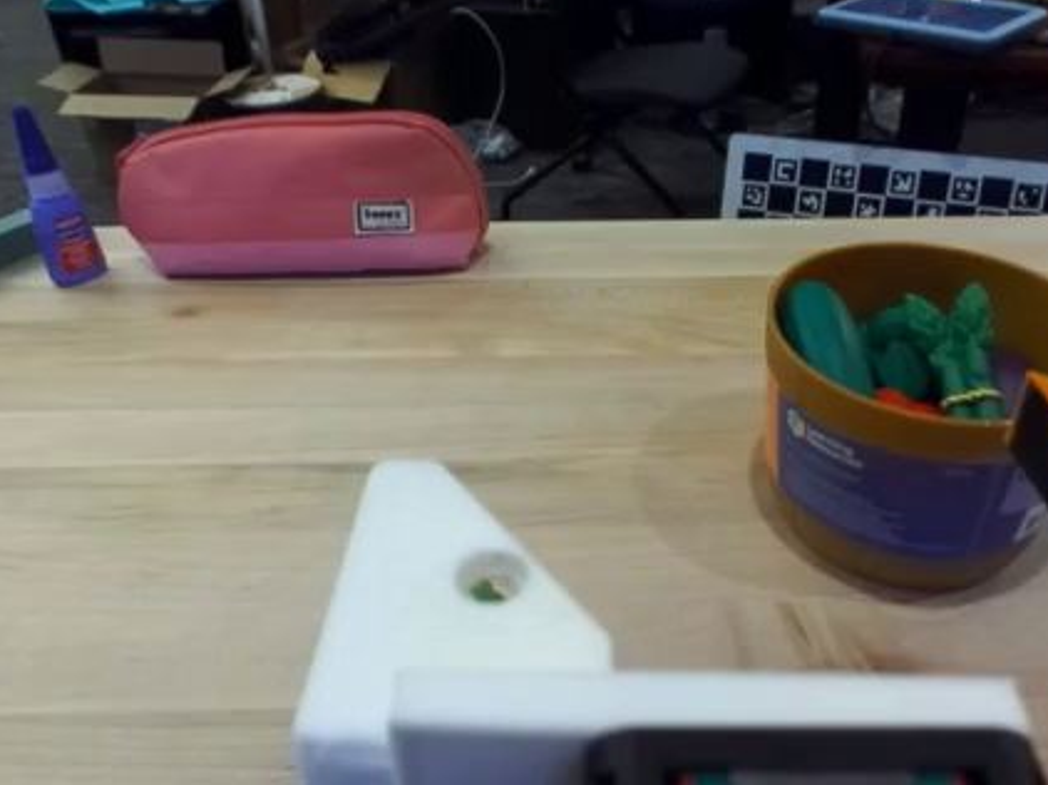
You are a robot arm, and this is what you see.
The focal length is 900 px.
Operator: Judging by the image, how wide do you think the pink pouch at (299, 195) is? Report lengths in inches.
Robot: Looks like 4.1 inches.
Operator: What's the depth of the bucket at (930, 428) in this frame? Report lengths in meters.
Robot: Maybe 0.314 meters.
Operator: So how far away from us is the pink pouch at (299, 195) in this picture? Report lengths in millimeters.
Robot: 572 millimeters from the camera.
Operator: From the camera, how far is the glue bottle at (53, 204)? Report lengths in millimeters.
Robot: It's 584 millimeters away.
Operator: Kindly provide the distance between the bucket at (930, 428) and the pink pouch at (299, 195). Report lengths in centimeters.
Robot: roughly 41.9 centimeters
